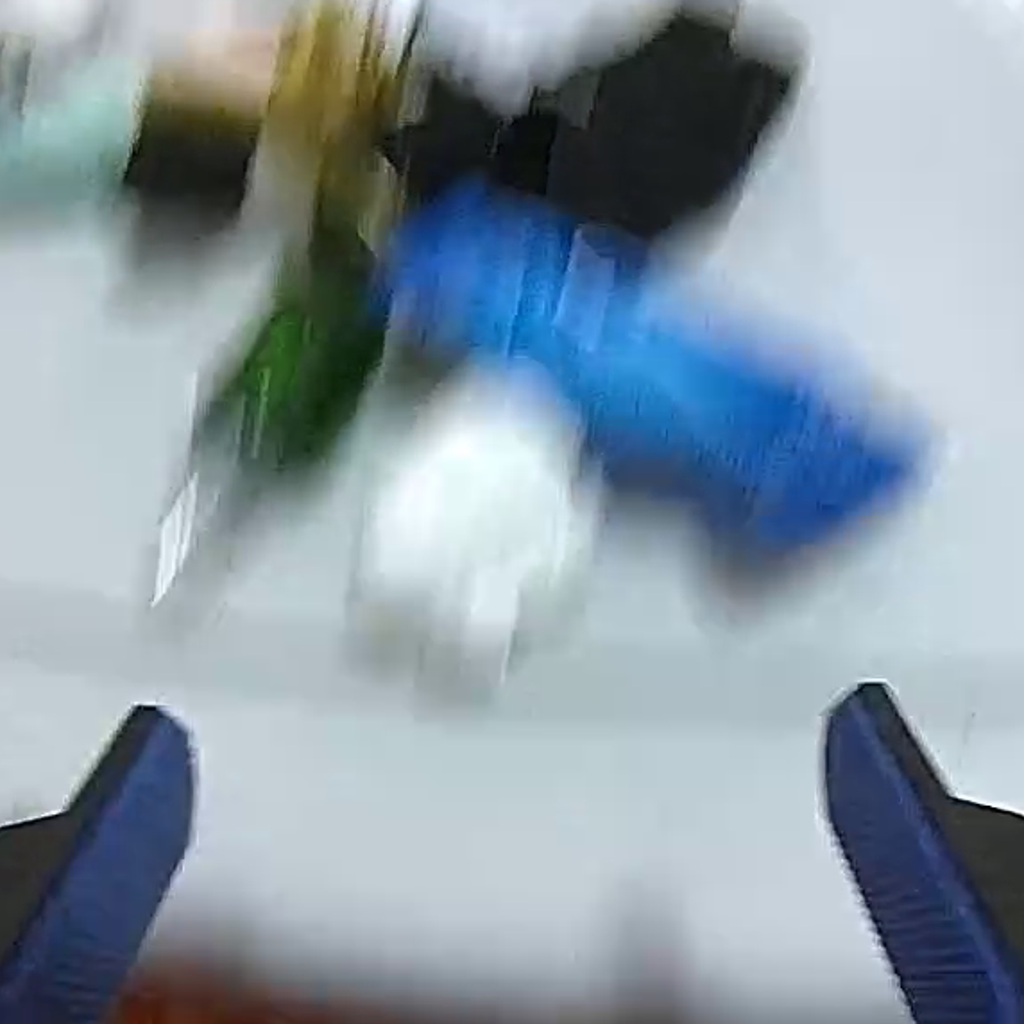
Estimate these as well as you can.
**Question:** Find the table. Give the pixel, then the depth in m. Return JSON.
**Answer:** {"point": [949, 631], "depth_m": 0.214}

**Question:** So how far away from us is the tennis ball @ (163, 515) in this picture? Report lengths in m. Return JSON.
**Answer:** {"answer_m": null}

